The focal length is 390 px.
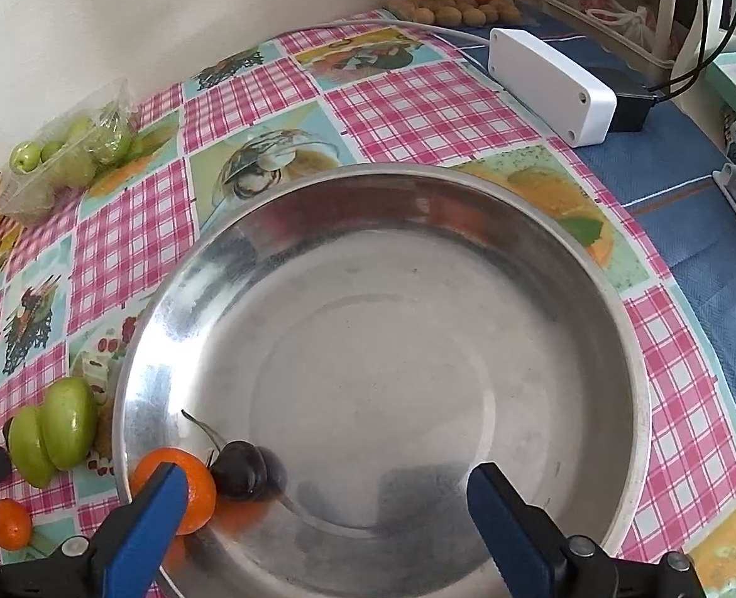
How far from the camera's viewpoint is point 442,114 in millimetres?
261

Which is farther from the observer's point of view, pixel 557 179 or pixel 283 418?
pixel 557 179

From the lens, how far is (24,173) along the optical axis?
30.7cm

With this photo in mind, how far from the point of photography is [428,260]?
19.8 cm

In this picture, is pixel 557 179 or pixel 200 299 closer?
pixel 200 299

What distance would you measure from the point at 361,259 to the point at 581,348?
0.119m

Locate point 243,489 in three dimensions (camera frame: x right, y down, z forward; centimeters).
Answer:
(-5.1, 7.9, 14.0)

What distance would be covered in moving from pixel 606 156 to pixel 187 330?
29.5 centimetres

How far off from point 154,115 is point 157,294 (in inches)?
12.20

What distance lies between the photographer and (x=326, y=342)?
0.615 ft

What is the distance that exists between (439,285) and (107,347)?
20.9 centimetres

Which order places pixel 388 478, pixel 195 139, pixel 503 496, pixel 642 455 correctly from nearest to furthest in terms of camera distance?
1. pixel 503 496
2. pixel 642 455
3. pixel 388 478
4. pixel 195 139

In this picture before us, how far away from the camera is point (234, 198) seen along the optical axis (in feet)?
0.823

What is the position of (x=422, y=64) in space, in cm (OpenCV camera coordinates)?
(5.3, -21.2, 29.7)

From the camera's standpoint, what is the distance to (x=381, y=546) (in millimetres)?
138

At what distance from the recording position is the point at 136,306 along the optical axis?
0.220 metres

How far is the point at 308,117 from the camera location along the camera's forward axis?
11.04 inches

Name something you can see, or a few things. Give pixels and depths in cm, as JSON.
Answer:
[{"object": "dark plum", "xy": [242, 472], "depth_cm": 14.3}]
